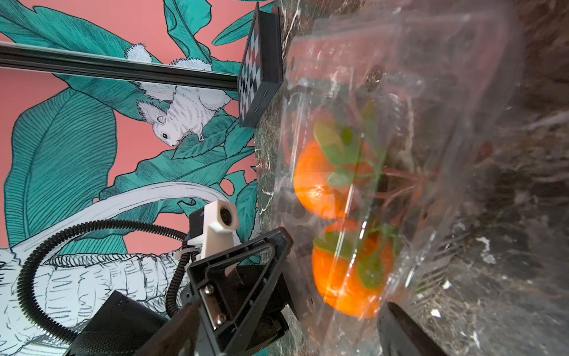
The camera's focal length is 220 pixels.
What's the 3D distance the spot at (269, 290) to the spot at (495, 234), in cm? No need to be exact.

Approx. 13 centimeters.

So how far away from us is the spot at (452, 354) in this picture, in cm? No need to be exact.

Approx. 12 centimeters.

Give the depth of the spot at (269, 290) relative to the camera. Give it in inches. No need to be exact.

Approx. 6 inches.

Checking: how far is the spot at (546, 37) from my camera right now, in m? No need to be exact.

Approx. 0.09 meters.

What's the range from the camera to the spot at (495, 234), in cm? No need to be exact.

Approx. 11 centimeters.

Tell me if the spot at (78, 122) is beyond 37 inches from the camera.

No.

